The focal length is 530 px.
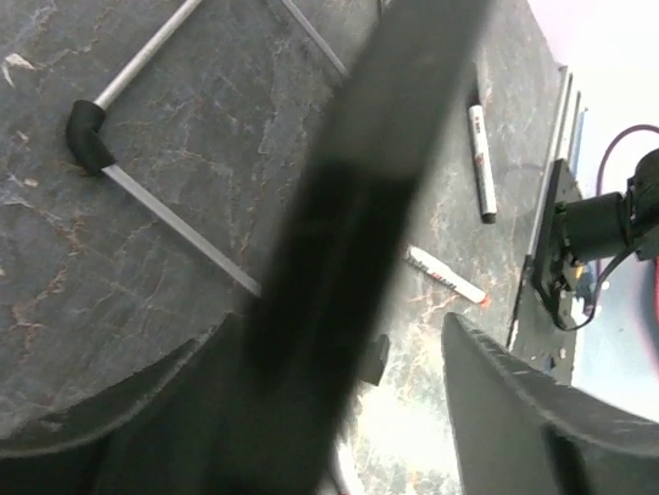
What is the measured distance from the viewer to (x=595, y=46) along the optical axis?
0.689 meters

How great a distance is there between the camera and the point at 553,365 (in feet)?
1.513

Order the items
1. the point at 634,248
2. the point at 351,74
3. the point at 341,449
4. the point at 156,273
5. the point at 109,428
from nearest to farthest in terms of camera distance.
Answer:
the point at 109,428 < the point at 156,273 < the point at 341,449 < the point at 351,74 < the point at 634,248

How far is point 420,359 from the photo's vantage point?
317 millimetres

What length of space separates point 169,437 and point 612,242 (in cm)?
49.4

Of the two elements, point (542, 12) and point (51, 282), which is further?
point (542, 12)

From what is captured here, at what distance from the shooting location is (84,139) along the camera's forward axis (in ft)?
0.609

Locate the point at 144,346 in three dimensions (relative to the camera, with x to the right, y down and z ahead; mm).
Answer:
(-67, 36, 192)

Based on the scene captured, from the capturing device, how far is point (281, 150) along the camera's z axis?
0.267 metres

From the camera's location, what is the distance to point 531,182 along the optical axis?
52.0 cm

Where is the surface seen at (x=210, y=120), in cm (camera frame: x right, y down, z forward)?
(-5.3, -5.6, 23.7)

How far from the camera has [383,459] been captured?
0.273 m

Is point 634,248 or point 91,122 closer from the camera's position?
point 91,122

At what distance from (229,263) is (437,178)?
20.1 cm

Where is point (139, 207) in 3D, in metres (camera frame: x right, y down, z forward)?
(-0.072, -0.015, 0.203)

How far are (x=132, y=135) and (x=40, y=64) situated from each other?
0.123ft

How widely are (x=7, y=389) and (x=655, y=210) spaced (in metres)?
0.484

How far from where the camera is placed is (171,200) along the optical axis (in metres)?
0.213

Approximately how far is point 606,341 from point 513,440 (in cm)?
58.8

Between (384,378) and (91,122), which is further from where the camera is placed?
(384,378)

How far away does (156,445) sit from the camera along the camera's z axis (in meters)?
0.089

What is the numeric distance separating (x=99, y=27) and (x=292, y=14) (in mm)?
121

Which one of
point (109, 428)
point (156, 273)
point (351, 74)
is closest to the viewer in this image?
point (109, 428)
